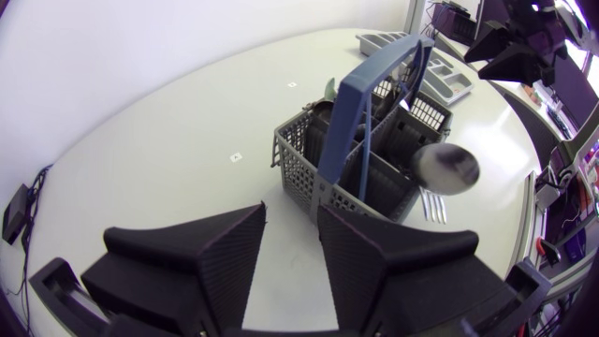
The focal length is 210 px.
The z-distance from the camera to the surface at (284,126) is 22.3 cm.
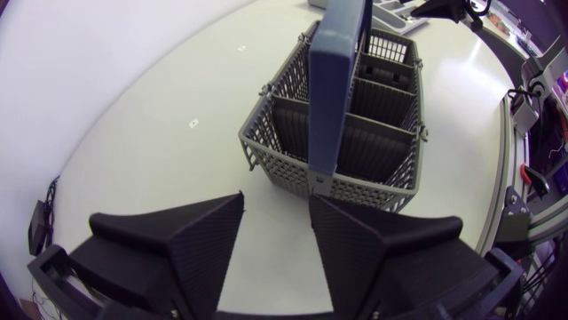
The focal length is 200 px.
The z-distance from the camera to the surface at (243,134) is 17.3 cm.
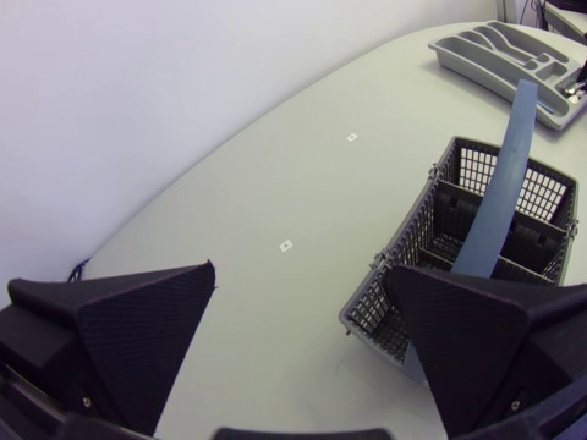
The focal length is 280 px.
The z-distance from the camera to the surface at (406,210) is 35.9 cm.
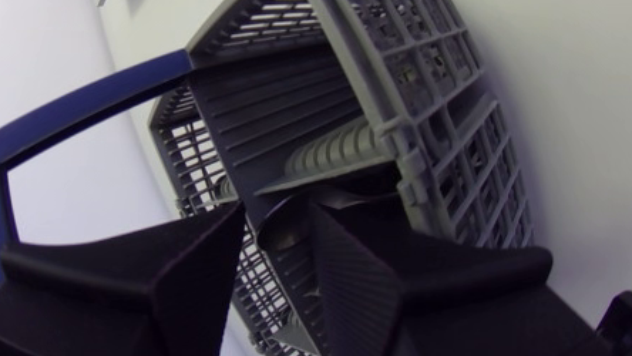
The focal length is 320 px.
The z-distance from the camera to the surface at (127,27) is 43.5 cm.
